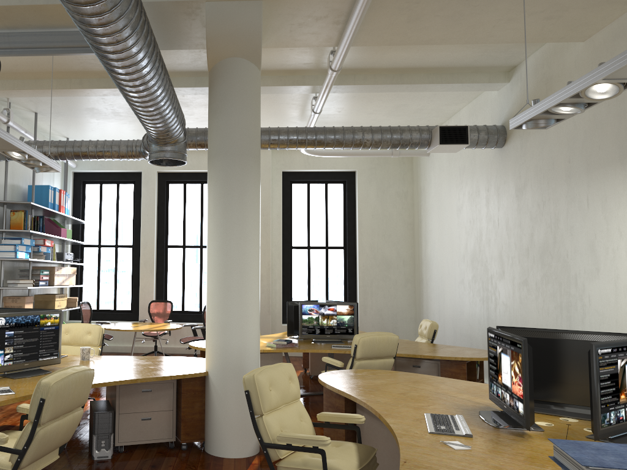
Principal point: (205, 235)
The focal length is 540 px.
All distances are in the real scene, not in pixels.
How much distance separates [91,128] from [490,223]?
703cm

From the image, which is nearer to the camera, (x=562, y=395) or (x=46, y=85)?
(x=562, y=395)

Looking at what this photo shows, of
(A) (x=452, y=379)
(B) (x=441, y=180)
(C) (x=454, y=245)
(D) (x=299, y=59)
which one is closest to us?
(A) (x=452, y=379)

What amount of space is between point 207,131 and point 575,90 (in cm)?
477

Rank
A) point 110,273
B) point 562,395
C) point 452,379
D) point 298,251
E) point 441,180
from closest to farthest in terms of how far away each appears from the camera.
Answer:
point 562,395 → point 452,379 → point 441,180 → point 110,273 → point 298,251

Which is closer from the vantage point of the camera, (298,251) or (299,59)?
(299,59)

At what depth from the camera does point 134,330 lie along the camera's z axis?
900cm

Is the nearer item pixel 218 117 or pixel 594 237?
pixel 218 117

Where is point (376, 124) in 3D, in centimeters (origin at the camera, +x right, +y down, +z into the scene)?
(313, -201, 989)

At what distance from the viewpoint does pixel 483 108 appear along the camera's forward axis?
8126mm

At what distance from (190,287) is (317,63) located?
12.1 metres

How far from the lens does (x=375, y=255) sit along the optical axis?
37.5 feet

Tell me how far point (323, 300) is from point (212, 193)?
1504cm

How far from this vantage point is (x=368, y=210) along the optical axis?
11526mm

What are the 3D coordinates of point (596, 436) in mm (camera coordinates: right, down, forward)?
(2048, 1052, 2840)

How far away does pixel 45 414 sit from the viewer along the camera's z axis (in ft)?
10.5

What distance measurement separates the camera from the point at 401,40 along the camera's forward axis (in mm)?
5722

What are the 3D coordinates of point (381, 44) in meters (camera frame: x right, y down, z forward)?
(1.90, -2.05, 5.85)

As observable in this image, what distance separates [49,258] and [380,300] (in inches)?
266

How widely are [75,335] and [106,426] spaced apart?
218 centimetres

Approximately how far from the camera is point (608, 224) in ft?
17.5

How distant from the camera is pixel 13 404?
268 inches

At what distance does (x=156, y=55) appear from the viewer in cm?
472
